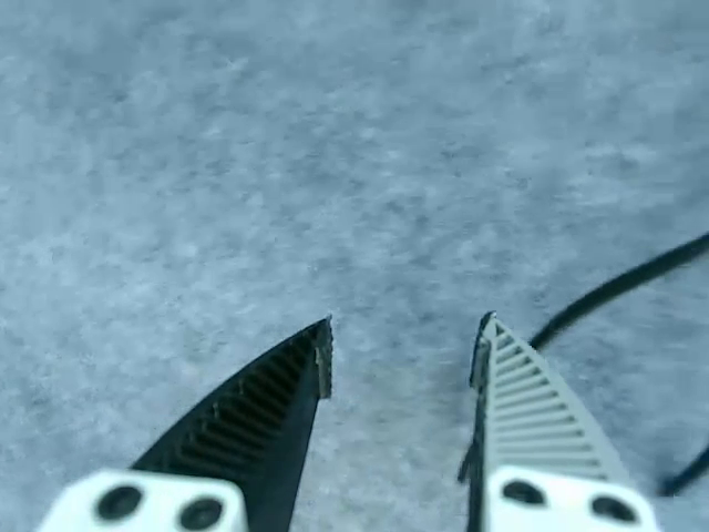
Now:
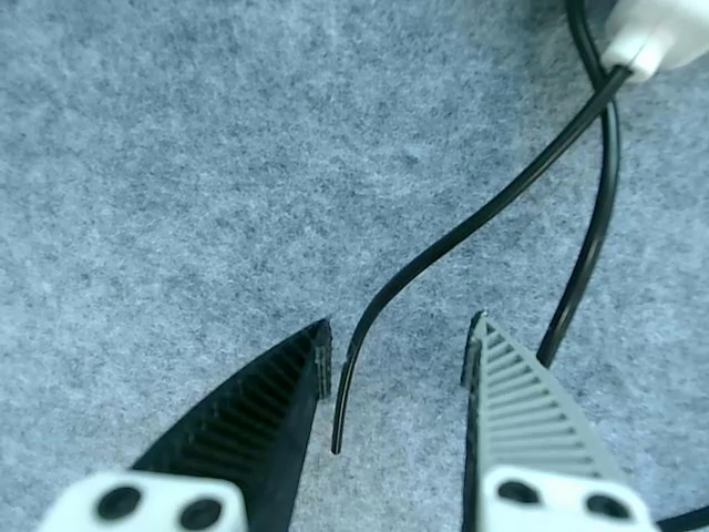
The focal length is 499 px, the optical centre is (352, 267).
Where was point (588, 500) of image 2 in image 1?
on the gripper
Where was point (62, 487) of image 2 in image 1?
hidden
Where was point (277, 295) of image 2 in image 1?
[433, 295]
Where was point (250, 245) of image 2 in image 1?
[418, 237]
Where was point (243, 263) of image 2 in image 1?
[404, 255]
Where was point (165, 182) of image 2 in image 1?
[343, 158]
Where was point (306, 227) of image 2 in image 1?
[484, 226]
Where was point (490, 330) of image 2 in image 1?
on the gripper
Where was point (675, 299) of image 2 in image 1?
out of view
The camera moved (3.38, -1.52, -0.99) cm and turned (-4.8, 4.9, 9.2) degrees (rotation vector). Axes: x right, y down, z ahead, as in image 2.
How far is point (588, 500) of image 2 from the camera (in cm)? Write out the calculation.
Same point in image 1: it moves with the camera, so can't triangulate
Depth ≈ 7.2 cm
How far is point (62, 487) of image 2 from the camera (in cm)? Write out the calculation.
Same point in image 1: hidden, so can't triangulate
Depth ≈ 19.6 cm
